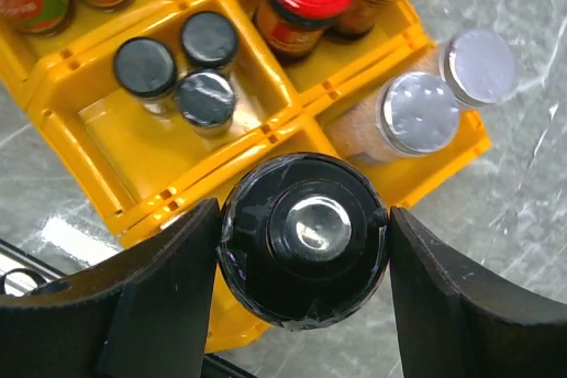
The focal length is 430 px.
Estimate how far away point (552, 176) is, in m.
0.509
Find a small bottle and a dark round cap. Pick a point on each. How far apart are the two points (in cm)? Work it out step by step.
Small bottle: at (407, 119), depth ≈ 29.1 cm
Dark round cap: at (143, 64), depth ≈ 28.7 cm
Gap across the image ≈ 18.1 cm
Depth gap = 29.1 - 28.7 = 0.4 cm
Total distance = √(gap across the image² + depth gap²) = √(18.1² + 0.4²) = 18.1 cm
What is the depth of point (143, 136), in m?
0.383
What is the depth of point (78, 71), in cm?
30.4
